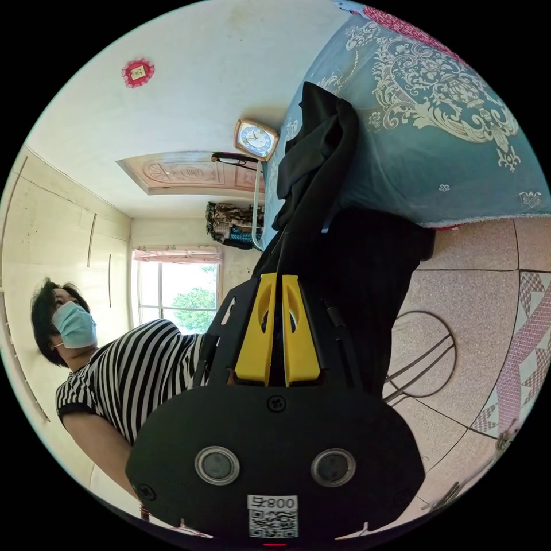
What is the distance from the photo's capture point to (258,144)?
0.95 m

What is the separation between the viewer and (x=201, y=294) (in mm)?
2974

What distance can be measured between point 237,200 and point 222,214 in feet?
0.96

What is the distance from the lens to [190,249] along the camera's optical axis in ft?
8.67

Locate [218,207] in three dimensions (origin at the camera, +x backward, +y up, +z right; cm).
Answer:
(-209.8, 103.8, -85.5)

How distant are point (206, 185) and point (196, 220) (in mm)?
1101

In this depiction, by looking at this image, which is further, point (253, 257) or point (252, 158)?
point (253, 257)

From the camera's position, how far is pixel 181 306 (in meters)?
2.92

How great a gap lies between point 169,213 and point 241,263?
1678 millimetres

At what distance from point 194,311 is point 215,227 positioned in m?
1.82

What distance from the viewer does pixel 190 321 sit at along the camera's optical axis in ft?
9.85

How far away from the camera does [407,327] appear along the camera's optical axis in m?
0.56

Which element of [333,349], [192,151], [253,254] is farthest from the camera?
[253,254]

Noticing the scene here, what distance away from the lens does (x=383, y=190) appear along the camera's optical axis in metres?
0.23

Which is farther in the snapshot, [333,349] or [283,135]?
[283,135]

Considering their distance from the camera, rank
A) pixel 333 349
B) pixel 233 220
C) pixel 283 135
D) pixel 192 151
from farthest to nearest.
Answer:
pixel 233 220, pixel 192 151, pixel 283 135, pixel 333 349

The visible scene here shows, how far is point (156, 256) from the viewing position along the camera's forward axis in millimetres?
2532

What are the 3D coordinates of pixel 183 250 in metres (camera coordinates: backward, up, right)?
(-2.612, 0.528, -1.715)

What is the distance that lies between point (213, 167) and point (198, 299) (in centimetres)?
241.9

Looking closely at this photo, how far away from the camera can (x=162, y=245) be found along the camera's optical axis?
2.55 metres

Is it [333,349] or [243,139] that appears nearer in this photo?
[333,349]

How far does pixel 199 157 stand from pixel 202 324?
295.3 centimetres

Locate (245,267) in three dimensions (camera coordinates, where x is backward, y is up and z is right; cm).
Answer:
(-297.3, 22.2, -60.6)
